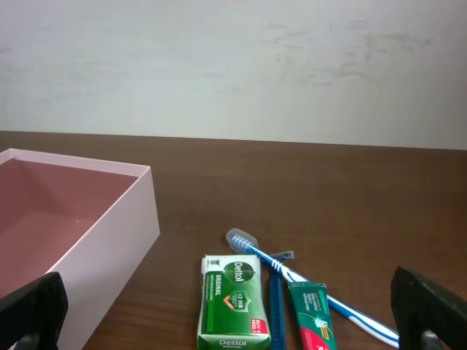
Compute the distance between the fingertips and the blue toothbrush at <242, 242>. (Unit: metres) Answer in JSON. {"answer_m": 0.244}
wrist cam says up or down from the tool axis for the toothpaste tube at <307, 292>? Answer in JSON. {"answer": "down"}
Please say distance from gripper finger tip until the green Dettol packet at <233, 329>. (Unit: metres) Answer in JSON. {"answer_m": 0.164}
How much lateral travel brings the tool tip in line with the toothpaste tube at <307, 292> in metres? Answer in JSON. Count right as positive. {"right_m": 0.080}
Advance the TCP 0.095 m along its approach direction: would it remain short of the toothpaste tube at <307, 292>? Answer in JSON. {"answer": true}
